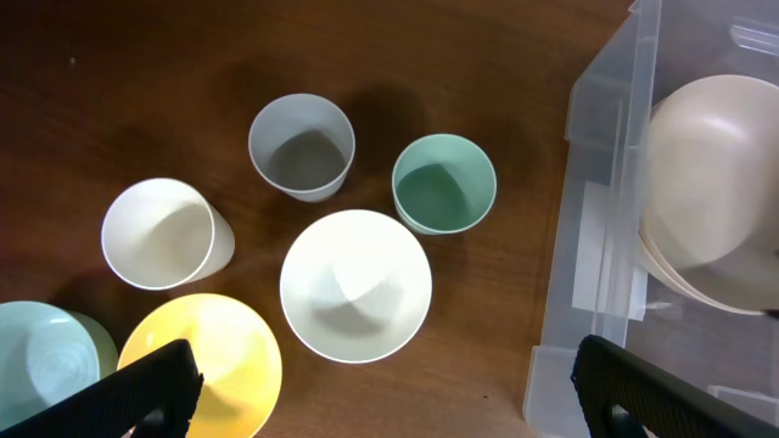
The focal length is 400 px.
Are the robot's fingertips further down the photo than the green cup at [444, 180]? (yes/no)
Yes.
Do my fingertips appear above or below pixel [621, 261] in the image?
Below.
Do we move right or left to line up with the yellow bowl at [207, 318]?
Left.
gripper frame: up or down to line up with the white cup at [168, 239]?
Down.
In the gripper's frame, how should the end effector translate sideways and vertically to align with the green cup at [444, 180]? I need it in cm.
Right 5.0cm, down 5.7cm.
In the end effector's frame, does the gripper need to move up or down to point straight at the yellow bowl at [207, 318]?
Down.
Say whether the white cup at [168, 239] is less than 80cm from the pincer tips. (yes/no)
Yes.
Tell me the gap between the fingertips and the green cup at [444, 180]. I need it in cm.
Roughly 28.8cm.
